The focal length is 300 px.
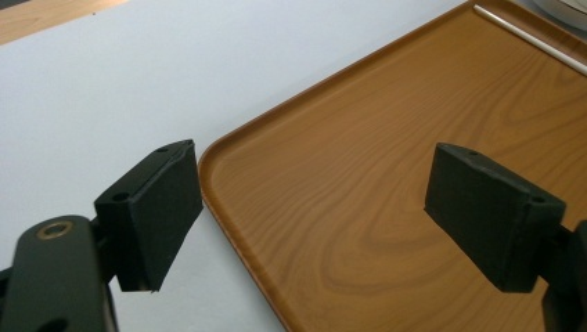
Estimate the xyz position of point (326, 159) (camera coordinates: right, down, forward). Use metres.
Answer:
(0.025, -0.005, 0.234)

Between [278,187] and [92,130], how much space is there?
0.163 meters

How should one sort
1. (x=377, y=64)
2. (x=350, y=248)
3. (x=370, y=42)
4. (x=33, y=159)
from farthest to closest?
(x=370, y=42) > (x=377, y=64) > (x=33, y=159) > (x=350, y=248)

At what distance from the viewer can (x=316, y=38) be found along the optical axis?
0.305 m

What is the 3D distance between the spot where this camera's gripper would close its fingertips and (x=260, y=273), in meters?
0.115

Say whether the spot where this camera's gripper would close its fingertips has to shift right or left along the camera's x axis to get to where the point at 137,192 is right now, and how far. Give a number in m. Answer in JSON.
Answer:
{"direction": "left", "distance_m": 0.042}

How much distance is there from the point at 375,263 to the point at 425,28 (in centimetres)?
24.3

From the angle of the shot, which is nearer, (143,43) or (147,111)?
(147,111)

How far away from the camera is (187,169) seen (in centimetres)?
9.7

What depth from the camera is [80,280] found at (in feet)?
0.179

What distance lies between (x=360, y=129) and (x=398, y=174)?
1.91 inches

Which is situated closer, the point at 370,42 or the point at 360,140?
the point at 360,140

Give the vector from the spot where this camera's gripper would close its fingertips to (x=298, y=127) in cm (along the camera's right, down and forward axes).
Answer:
(-0.1, -2.7, 14.1)

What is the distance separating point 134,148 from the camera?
0.782 ft

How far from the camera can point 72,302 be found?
5.0 centimetres

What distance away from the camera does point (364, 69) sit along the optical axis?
0.914 ft

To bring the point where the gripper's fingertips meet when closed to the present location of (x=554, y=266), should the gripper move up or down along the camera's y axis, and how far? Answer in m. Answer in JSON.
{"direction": "down", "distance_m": 0.027}

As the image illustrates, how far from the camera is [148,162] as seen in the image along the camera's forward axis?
87 mm

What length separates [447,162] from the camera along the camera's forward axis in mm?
91

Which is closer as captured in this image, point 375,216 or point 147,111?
point 375,216

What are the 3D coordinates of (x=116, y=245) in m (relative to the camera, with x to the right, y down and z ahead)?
(-0.043, 0.019, 0.073)

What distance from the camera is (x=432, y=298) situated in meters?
0.188

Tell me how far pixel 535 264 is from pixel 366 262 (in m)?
0.133

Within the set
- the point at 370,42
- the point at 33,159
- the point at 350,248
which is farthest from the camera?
the point at 370,42

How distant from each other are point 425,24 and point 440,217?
0.274 m

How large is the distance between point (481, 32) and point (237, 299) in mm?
342

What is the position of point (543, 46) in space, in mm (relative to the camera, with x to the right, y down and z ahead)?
(248, -119, 296)
